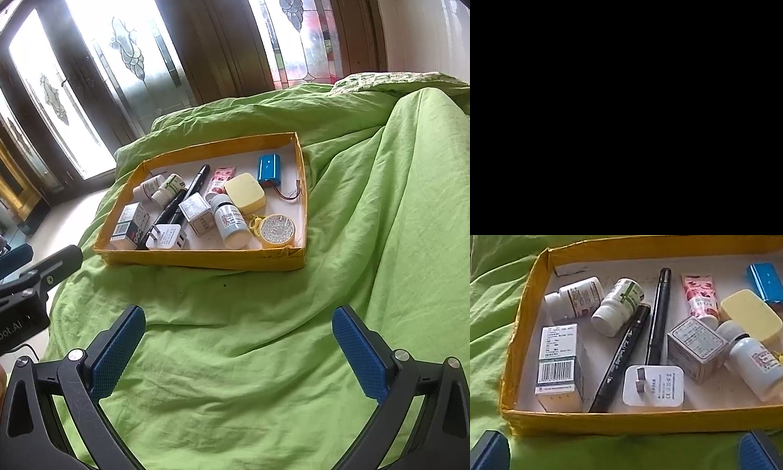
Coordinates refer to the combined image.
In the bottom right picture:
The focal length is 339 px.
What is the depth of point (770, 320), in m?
0.311
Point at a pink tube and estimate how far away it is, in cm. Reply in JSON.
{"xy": [700, 295], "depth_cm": 34.5}
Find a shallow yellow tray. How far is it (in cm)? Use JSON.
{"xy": [673, 423], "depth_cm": 25.0}
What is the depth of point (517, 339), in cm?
31.1
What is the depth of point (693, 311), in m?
0.335
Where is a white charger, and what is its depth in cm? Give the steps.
Pixel: (653, 385)
Endpoints: (623, 386), (683, 386)
Apparent size = 683 − 623 = 60 px
Real size ≈ 4.9 cm
Distance = focal length × real size / apparent size = 339 × 4.9 / 60 = 27.7 cm
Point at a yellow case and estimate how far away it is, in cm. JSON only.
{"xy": [752, 314], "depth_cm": 31.6}
